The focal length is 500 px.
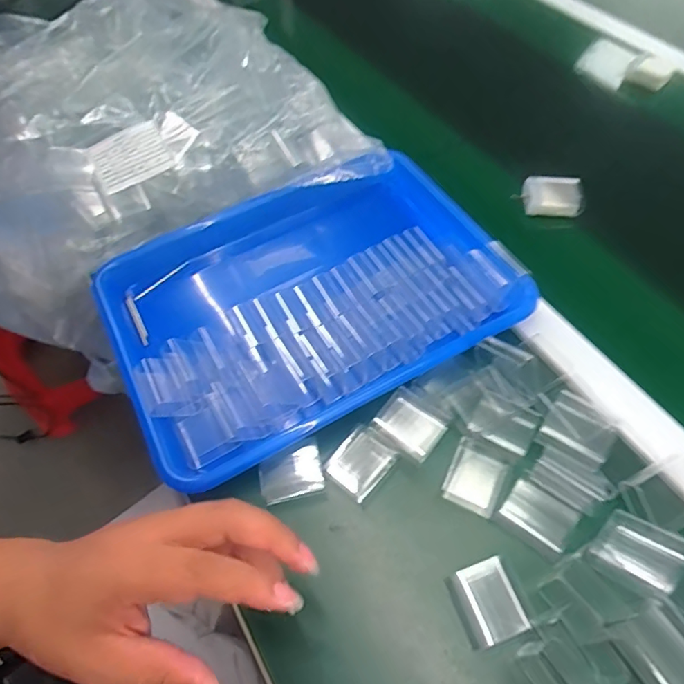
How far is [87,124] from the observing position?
473 millimetres

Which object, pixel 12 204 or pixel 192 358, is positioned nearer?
pixel 192 358

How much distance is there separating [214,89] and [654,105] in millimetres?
538

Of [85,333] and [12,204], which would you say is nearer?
[12,204]

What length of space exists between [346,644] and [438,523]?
9.7cm

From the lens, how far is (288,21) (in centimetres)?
157.5

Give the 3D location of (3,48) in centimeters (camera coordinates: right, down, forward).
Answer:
(-38.4, -33.4, 57.8)

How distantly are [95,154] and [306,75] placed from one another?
0.252 metres

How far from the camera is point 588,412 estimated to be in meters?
0.364

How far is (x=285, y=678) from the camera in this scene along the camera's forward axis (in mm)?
300

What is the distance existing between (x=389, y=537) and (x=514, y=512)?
0.087 meters

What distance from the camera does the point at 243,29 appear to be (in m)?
0.537

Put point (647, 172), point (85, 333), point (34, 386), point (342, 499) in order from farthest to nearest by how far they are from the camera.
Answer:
point (34, 386) → point (647, 172) → point (85, 333) → point (342, 499)

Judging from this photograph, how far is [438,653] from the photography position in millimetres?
307

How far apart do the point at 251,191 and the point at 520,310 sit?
284mm

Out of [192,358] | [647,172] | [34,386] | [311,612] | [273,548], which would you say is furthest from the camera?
[34,386]

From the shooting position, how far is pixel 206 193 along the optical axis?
1.670 feet

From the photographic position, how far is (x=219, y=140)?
47.0 cm

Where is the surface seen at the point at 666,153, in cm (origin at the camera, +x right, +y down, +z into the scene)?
(41.9, -24.4, 65.0)

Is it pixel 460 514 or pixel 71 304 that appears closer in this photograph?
pixel 460 514

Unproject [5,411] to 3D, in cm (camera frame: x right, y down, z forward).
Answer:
(-73.4, 15.1, 110.7)

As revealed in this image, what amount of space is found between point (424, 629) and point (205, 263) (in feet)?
1.204

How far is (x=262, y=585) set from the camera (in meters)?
0.241
